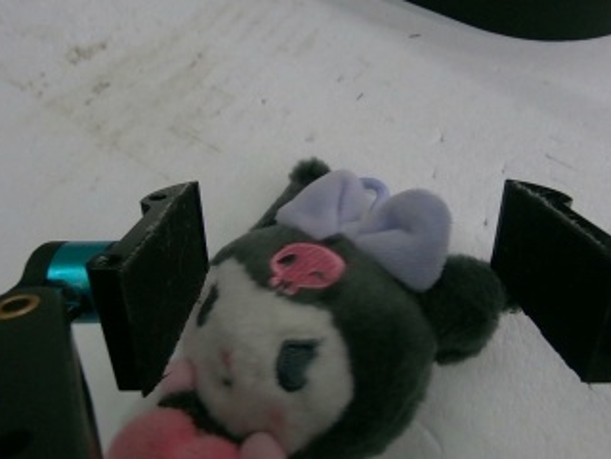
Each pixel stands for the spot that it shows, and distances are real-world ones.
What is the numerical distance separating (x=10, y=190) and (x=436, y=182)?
0.181 metres

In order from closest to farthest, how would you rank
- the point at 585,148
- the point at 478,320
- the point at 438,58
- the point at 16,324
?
the point at 16,324, the point at 478,320, the point at 585,148, the point at 438,58

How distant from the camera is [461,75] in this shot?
192mm

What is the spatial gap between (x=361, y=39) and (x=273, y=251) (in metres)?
0.152

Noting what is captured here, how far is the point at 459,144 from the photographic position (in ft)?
0.572

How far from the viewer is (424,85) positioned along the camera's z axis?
0.192 metres

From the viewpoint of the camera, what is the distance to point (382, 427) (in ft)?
0.287

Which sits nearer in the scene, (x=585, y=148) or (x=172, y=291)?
(x=172, y=291)

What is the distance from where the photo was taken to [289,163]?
6.94 inches

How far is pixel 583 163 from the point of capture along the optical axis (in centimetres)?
16.5

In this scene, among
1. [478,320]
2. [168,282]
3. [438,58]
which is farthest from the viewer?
[438,58]

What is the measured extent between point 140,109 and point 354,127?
0.334 ft

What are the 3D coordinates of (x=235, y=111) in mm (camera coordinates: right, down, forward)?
(-32, -54, 193)

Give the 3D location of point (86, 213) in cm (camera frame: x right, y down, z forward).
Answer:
(-9.0, -0.7, 17.3)

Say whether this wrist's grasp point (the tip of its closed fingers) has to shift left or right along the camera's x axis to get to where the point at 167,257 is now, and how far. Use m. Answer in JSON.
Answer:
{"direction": "left", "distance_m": 0.041}

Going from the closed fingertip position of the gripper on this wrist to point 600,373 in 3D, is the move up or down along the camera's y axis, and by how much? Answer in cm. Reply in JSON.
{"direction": "down", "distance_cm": 2.2}

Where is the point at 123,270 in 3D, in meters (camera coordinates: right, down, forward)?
(-0.031, 0.007, 0.071)

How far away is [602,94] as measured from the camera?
18.1 cm

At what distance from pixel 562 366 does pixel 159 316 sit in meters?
0.124

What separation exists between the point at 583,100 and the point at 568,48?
33 millimetres

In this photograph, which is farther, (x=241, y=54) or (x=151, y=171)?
(x=241, y=54)

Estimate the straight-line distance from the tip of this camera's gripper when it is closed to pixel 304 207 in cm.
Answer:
1.8

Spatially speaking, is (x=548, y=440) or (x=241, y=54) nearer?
(x=548, y=440)

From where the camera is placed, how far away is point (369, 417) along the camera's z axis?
0.085 metres

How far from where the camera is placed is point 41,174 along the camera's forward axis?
0.185 metres

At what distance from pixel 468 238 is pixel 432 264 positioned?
57 mm

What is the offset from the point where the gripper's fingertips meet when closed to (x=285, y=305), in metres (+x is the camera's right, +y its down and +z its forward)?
(-0.016, 0.010, -0.021)
